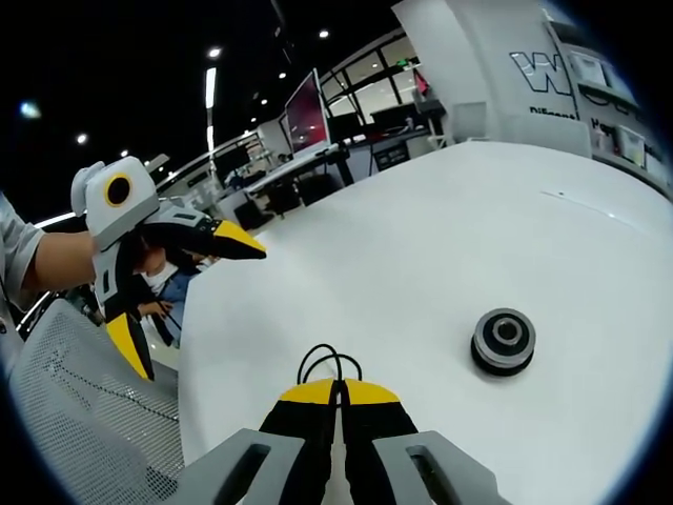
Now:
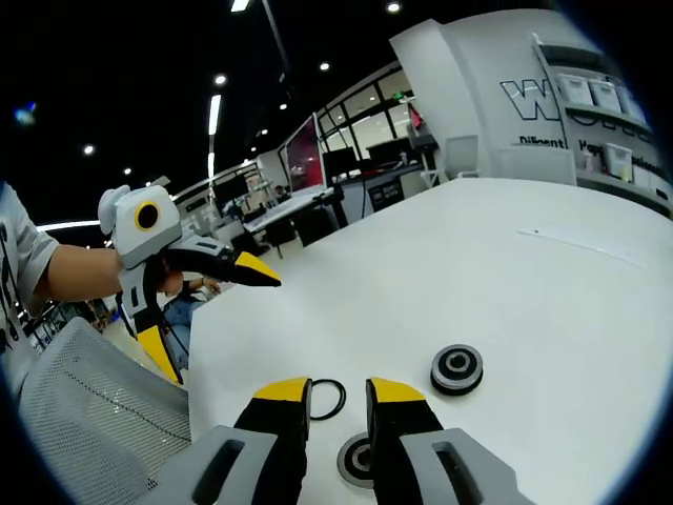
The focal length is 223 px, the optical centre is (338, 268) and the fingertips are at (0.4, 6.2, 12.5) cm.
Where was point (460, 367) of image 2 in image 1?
[510, 339]
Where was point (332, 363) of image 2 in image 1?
[345, 335]
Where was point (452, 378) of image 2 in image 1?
[501, 352]
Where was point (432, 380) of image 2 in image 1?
[475, 355]
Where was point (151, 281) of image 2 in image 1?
[130, 261]
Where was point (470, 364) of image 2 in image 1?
[522, 335]
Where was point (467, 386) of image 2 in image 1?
[519, 364]
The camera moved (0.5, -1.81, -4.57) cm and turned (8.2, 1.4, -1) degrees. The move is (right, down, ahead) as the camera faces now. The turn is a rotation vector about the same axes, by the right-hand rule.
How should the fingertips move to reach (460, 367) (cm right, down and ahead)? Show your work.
In image 1: (510, 339)
Lens distortion: too large to triangulate
Depth by eye: about 13.8 cm
Right of the camera: about 9.1 cm
Down from the camera: about 7.5 cm
From the fingertips = (right, down, depth) - fingertips = (9.1, 7.5, 13.8) - (0.4, 6.2, 12.5) = (8.7, 1.3, 1.3) cm
Between the fingers? no
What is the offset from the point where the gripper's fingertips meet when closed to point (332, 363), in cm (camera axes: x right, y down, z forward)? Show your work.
In image 1: (345, 335)
Lens distortion: small
Without the rotation = (345, 335) rotated by (-8.2, -1.4, 1) degrees = (338, 372)
Parallax in y = 372 - 363 = 9 px, too small to triangulate
Depth by eye: about 20.9 cm
Right of the camera: about -0.6 cm
Down from the camera: about 9.5 cm
From the fingertips = (right, down, depth) - fingertips = (-0.6, 9.5, 20.9) - (0.4, 6.2, 12.5) = (-1.0, 3.3, 8.4) cm
Between the fingers? no
